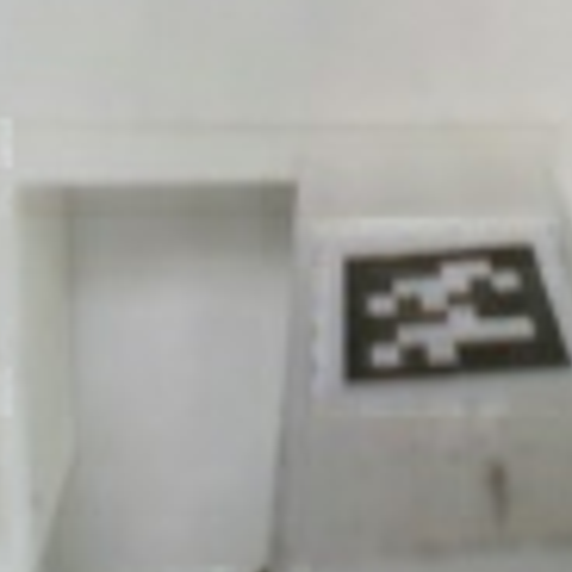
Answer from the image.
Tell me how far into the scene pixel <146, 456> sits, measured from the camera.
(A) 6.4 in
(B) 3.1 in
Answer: A
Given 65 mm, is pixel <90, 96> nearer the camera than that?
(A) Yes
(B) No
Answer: B
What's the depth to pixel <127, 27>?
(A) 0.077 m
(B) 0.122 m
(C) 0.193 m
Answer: B
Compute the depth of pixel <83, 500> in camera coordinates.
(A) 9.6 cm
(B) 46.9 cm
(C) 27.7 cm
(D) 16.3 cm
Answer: D
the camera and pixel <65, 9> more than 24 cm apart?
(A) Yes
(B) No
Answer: B
